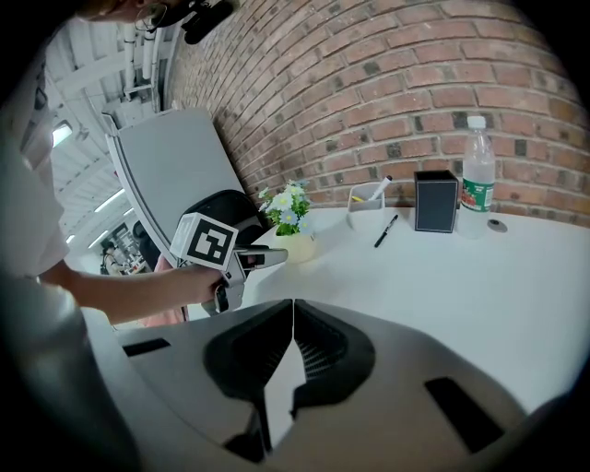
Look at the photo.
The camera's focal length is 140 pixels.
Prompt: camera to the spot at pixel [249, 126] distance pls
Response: Around 0.555 meters.

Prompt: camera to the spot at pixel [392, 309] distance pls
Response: Around 0.167 meters.

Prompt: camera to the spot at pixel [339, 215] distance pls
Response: Around 0.473 meters.

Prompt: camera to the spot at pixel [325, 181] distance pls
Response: Around 0.505 meters.

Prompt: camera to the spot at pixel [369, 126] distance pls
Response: Around 0.307 meters.

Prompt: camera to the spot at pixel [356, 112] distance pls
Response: Around 0.302 meters.

